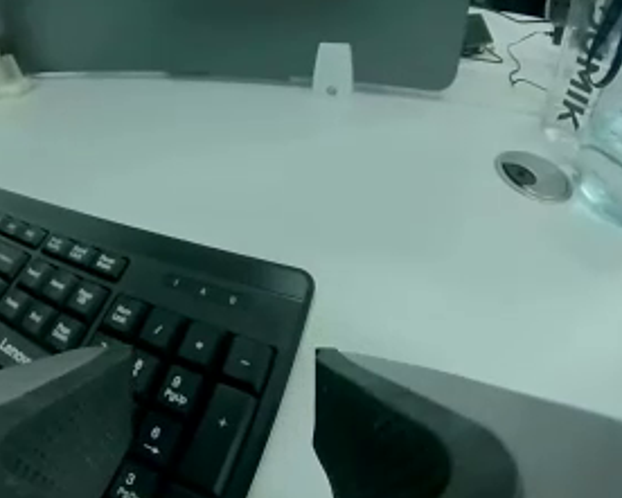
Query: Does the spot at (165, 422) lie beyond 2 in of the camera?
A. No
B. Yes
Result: B
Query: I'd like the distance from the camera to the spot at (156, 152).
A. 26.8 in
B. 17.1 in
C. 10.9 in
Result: C
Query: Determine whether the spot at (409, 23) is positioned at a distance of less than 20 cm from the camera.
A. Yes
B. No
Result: B
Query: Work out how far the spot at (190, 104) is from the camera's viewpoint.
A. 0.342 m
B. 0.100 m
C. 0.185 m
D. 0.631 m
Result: A
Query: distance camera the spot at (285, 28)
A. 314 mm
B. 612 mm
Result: A
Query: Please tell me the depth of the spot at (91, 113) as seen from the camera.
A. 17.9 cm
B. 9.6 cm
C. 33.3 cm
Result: C
